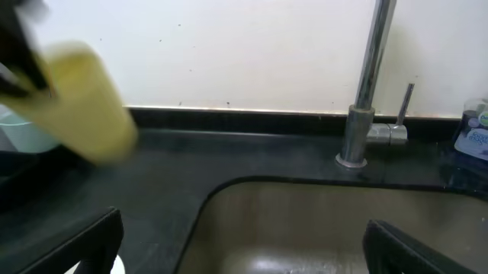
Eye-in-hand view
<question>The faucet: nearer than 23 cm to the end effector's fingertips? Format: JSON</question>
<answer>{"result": false}</answer>
